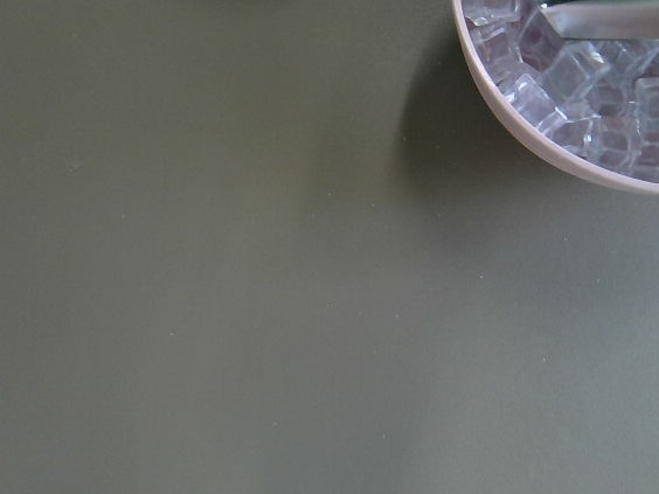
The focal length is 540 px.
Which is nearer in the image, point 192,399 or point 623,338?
point 623,338

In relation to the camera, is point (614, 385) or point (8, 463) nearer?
point (614, 385)

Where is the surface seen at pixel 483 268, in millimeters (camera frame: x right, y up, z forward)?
(89, -12, 311)

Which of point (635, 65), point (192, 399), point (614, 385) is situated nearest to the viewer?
point (635, 65)

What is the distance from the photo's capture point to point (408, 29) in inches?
12.85

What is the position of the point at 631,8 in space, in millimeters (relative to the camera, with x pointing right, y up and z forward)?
(133, 105, 231)

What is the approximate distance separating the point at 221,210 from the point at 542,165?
19.4cm

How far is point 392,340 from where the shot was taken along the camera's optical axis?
0.316 m

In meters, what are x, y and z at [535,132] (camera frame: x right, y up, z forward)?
(0.086, 0.048, 0.222)

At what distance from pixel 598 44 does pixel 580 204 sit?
0.092 meters

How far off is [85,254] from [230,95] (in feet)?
0.445

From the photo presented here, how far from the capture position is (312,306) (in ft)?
1.061

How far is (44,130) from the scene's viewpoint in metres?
0.356

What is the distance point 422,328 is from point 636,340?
118mm

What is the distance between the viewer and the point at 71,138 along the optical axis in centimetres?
35.3

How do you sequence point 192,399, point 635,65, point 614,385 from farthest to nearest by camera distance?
point 192,399 > point 614,385 > point 635,65

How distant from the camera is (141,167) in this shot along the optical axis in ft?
1.131

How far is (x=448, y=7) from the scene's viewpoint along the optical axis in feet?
1.063

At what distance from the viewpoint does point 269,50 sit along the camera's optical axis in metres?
0.338

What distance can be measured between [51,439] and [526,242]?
31.2 cm

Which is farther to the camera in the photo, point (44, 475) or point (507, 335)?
point (44, 475)

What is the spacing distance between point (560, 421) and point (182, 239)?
0.804 ft

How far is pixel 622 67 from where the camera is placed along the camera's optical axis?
0.826ft
